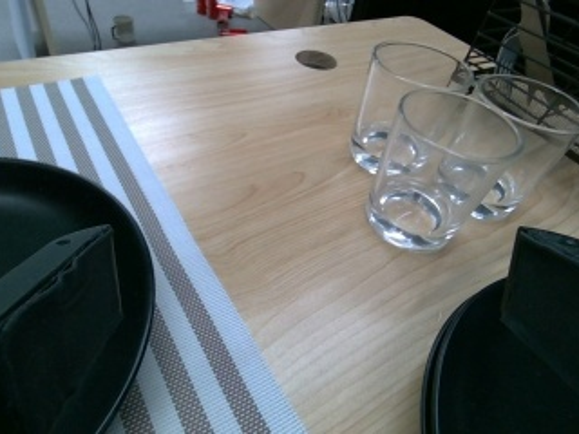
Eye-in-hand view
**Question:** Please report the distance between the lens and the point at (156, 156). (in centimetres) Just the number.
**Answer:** 29.7

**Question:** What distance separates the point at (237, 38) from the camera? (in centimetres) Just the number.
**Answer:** 46.4

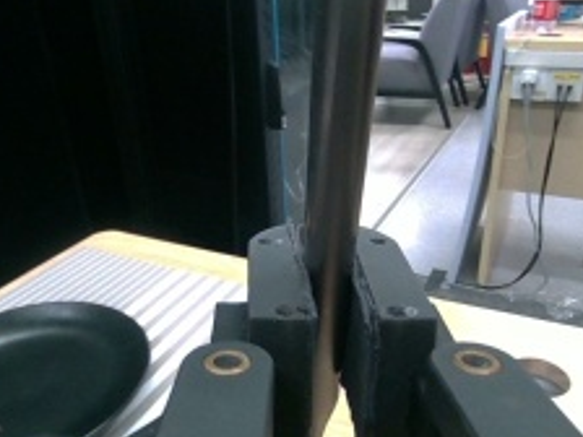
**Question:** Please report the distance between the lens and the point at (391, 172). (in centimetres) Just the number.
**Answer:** 275.2

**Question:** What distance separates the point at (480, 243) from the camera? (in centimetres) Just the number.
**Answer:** 183.0

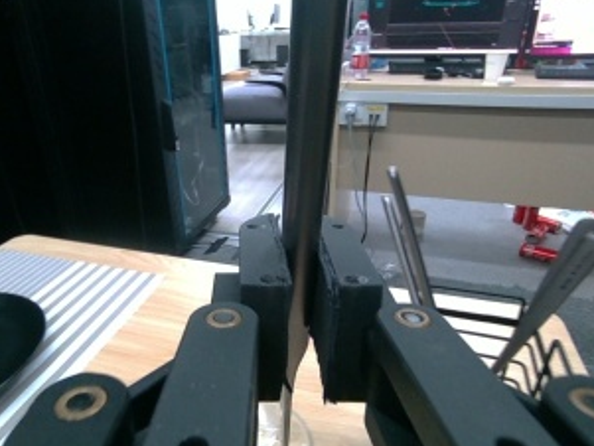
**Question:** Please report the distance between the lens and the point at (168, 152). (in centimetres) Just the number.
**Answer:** 158.4

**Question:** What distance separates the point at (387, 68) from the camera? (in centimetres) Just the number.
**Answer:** 188.2

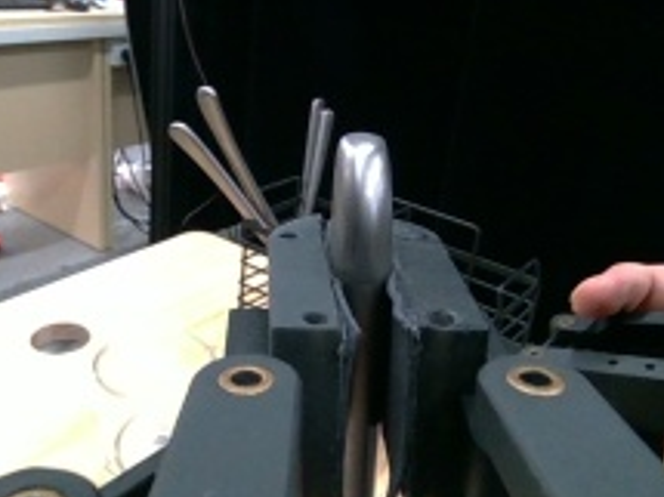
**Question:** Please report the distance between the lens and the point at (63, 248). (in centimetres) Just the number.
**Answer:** 215.2

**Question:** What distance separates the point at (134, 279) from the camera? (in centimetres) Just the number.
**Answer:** 66.1

